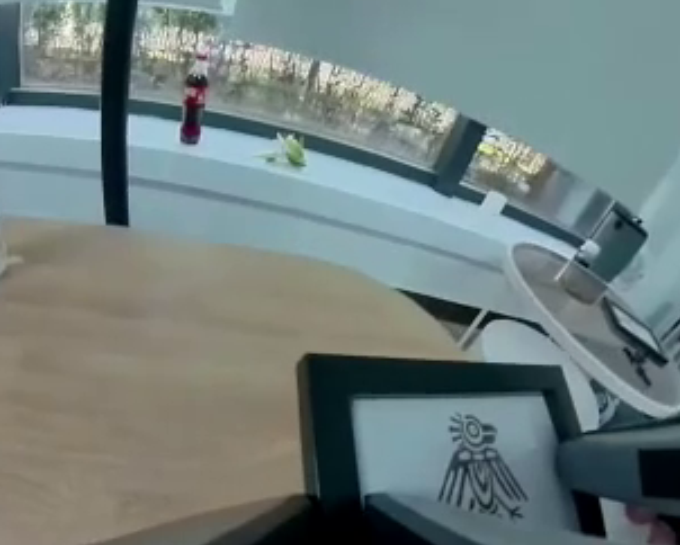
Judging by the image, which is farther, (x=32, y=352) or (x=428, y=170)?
(x=428, y=170)

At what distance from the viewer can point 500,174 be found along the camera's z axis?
4.203 feet

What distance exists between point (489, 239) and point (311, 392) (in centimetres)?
107.4

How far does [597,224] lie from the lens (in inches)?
55.83

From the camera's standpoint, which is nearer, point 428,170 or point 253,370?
point 253,370

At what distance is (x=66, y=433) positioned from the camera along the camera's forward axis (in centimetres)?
19.1

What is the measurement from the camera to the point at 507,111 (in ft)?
3.298

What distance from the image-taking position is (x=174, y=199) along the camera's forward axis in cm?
90.7

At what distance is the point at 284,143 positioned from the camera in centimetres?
98.7

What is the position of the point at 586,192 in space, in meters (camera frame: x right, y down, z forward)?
(1.077, -0.378, 1.326)

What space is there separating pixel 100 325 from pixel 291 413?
201 mm

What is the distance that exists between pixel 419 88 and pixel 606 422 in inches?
46.21

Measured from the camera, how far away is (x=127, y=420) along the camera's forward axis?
21.9 cm

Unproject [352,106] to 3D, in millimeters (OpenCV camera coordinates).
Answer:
(44, -566, 1125)

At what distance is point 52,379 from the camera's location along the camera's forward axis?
0.219 m

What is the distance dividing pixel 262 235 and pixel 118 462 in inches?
33.71

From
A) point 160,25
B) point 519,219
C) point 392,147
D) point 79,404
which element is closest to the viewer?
point 79,404

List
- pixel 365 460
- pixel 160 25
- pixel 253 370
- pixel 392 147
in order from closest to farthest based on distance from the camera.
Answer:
pixel 365 460
pixel 253 370
pixel 160 25
pixel 392 147

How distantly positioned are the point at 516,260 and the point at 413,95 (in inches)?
26.05

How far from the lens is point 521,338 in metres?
0.993

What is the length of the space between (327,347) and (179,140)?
0.841 m

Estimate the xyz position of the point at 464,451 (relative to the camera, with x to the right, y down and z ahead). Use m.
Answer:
(0.052, 0.072, 0.123)
